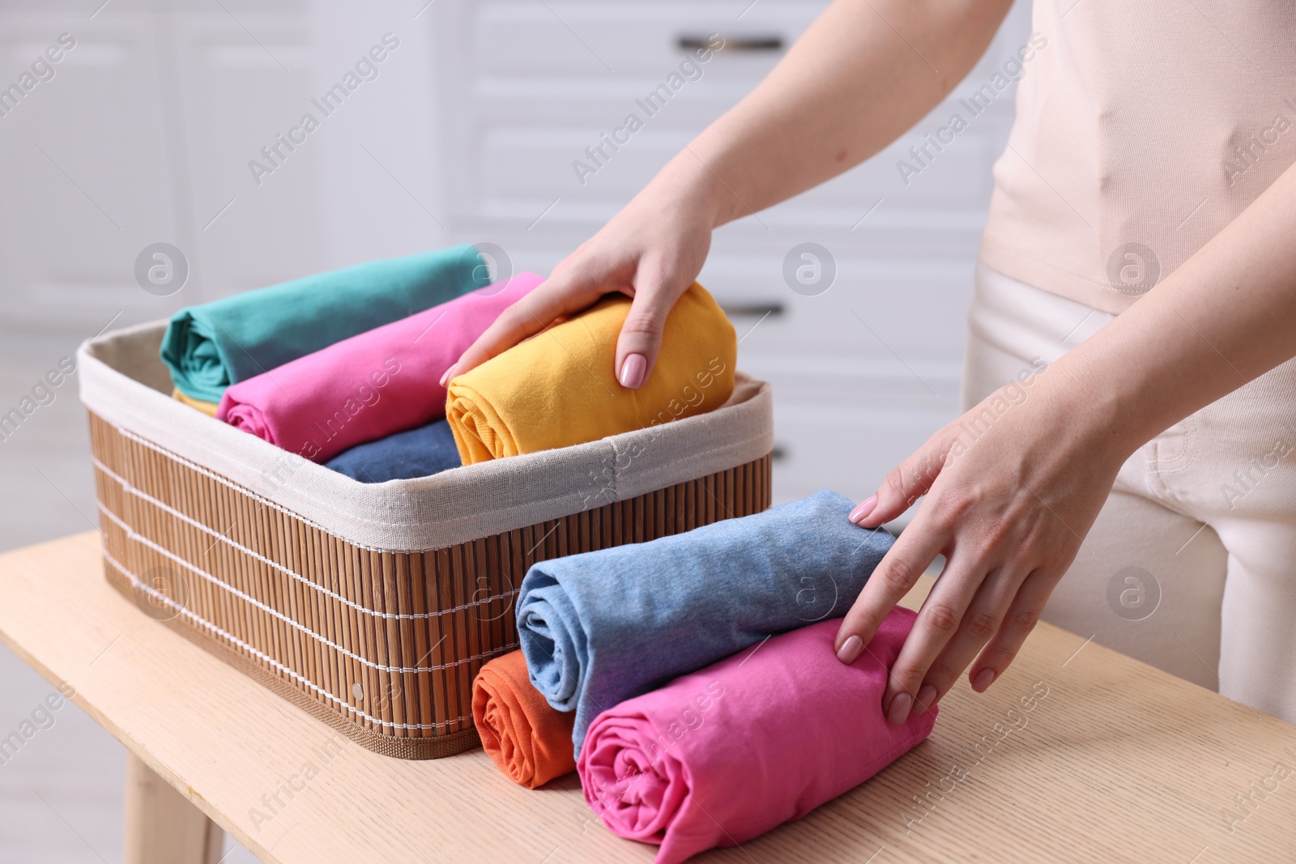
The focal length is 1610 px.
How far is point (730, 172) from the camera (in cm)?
96.2
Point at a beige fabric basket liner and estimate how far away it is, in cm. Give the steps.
Position in the image: (429, 498)
Edge pixels: (82, 399), (761, 456)
Size in the image = √((761 - 82)² + (456 - 399)²) = 681 px
True size ≈ 35.4 cm
Distance = focal length × true size / size in the image = 1610 × 35.4 / 681 = 83.7 cm
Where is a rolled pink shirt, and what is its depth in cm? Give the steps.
Position in the image: (367, 377)
Edge pixels: (248, 432), (541, 281)
Size in the image = √((541 - 248)² + (432 - 281)²) = 330 px
True size ≈ 18.6 cm
Distance = focal length × true size / size in the image = 1610 × 18.6 / 330 = 90.7 cm
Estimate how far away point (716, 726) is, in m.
0.721
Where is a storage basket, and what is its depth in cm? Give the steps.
Position in the image: (379, 546)
Edge pixels: (104, 546), (768, 504)
Size in the image = √((768 - 104)² + (546 - 504)²) = 665 px
True size ≈ 34.7 cm
Distance = focal length × true size / size in the image = 1610 × 34.7 / 665 = 84.0 cm
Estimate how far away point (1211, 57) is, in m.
0.894
